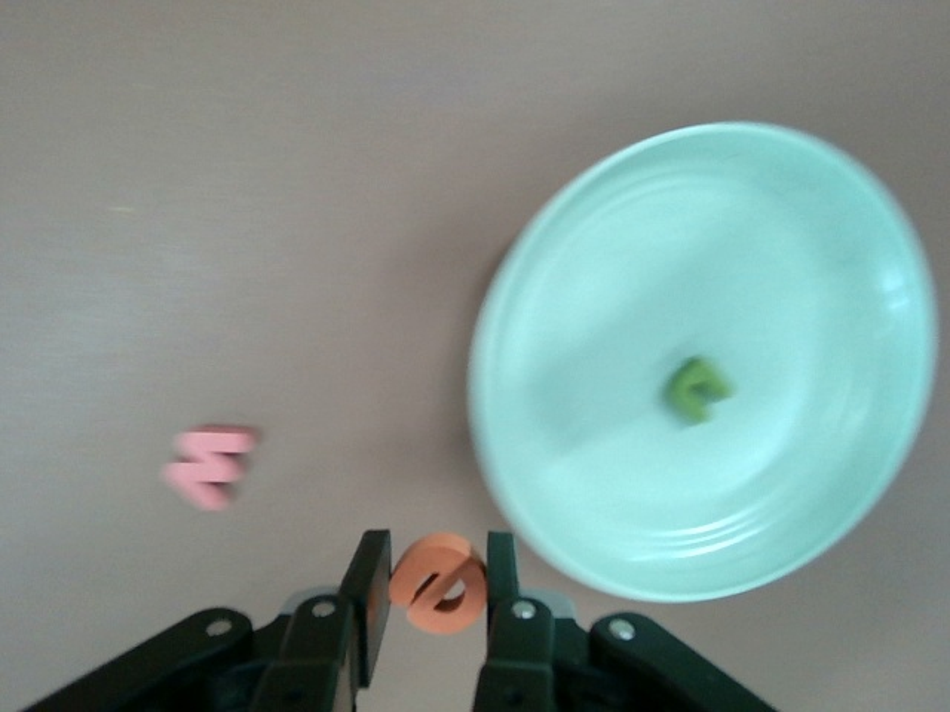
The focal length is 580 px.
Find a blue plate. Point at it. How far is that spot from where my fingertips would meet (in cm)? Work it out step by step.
Where the fingertips would meet: pixel (440, 567), depth ≈ 16.4 cm
Blue plate: pixel (736, 251), depth ≈ 24.5 cm
Ahead = object depth − fingertip depth = 24.5 − 16.4 = 8.1 cm
Right of the fingertips ≈ 12.1 cm
Down from the fingertips ≈ -10.6 cm
Straight-line distance = √(ahead² + right² + down²) = √(8.1² + 12.1² + (-10.6)²) = 18.0 cm
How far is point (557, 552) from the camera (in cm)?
23.9
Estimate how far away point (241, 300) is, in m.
0.226
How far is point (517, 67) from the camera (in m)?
0.223
